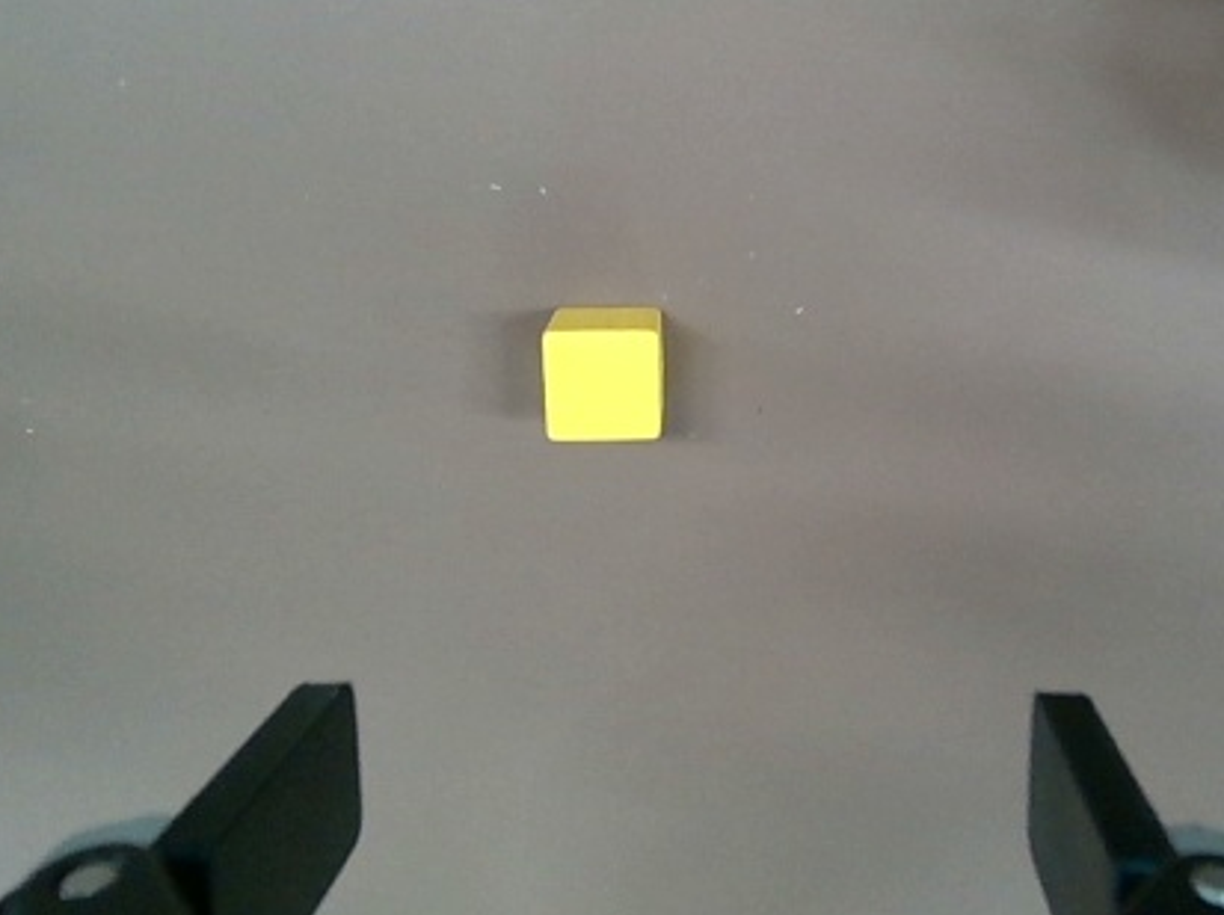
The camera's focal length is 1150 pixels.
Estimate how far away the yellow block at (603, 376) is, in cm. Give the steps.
Real span ≈ 5.8 cm
Endpoints: (603, 309), (603, 439)
Span in pixels = 439 - 309 = 130 px
Depth = focal length * real span / span in pixels = 1150 * 5.8 / 130 = 51.3 cm
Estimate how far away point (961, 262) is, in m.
0.548
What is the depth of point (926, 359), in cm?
55.7
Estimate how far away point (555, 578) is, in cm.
56.8
